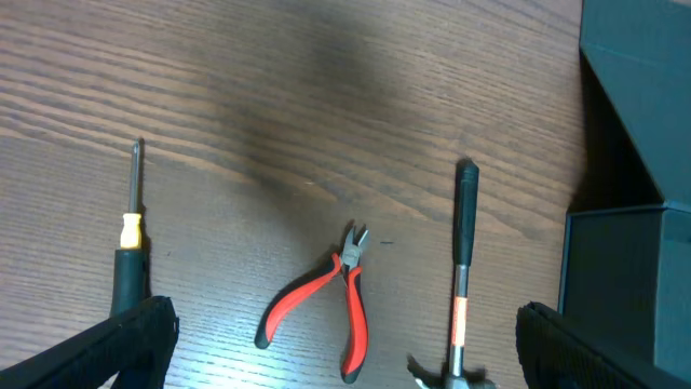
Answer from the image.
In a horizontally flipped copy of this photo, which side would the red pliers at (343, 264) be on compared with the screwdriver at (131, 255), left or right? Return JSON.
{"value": "left"}

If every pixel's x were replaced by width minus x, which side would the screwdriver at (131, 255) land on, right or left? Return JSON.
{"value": "right"}

